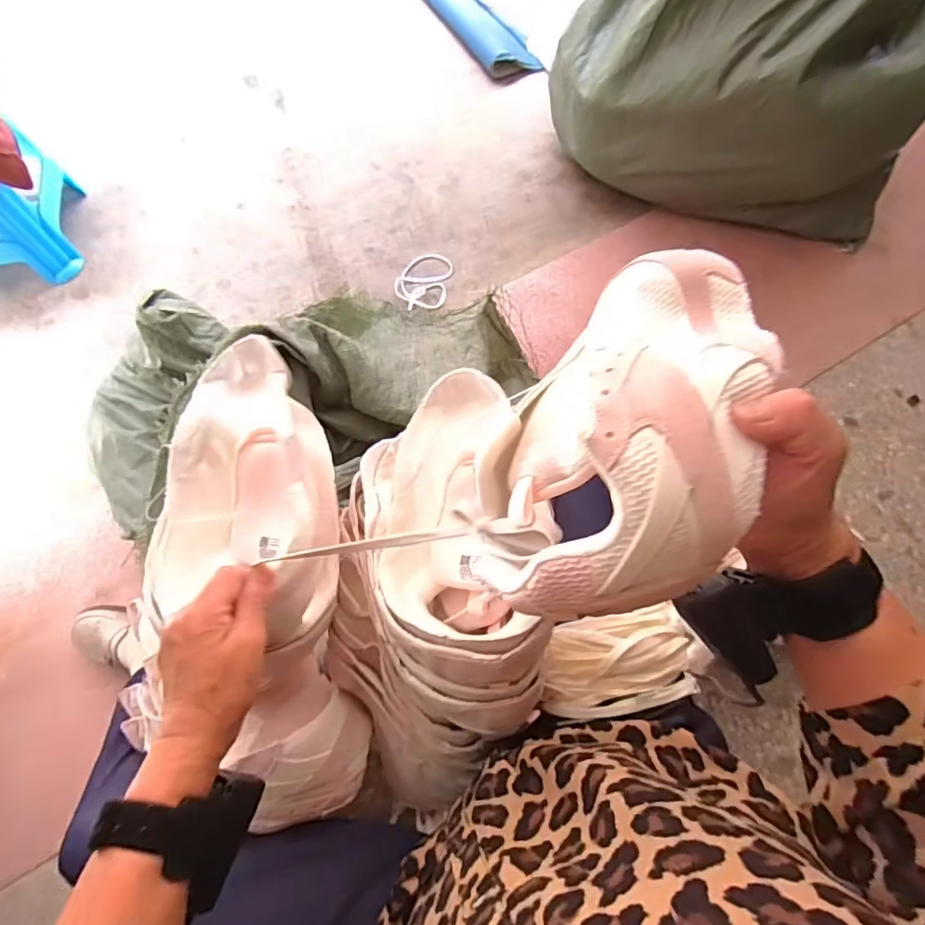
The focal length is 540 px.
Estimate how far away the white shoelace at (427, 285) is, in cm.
116.8
